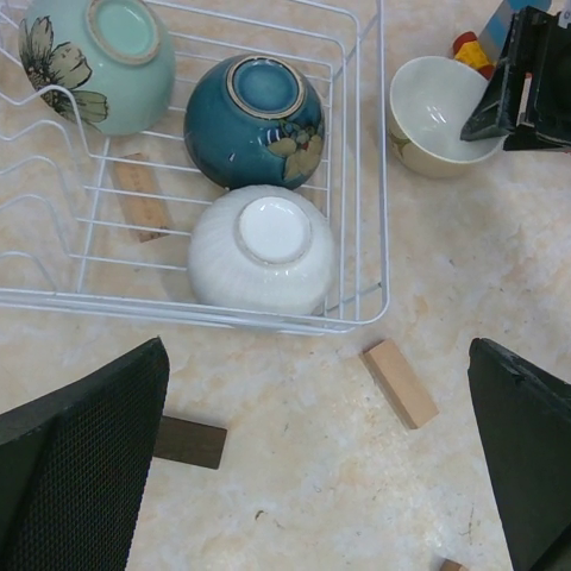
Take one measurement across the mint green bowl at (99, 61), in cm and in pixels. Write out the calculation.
Actual size ~ 10.9 cm
Opposite edges: (24, 68), (175, 68)
Size in pixels = 175 - 24 = 151 px
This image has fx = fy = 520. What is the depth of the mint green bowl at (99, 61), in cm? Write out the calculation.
Distance = focal length * actual size / size in pixels = 520 * 10.9 / 151 = 37.5 cm
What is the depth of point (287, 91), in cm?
40.0
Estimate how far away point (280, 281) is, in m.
0.360
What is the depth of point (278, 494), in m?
0.394
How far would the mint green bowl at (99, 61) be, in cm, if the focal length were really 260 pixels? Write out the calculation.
Distance = focal length * actual size / size in pixels = 260 * 10.9 / 151 = 18.8 cm
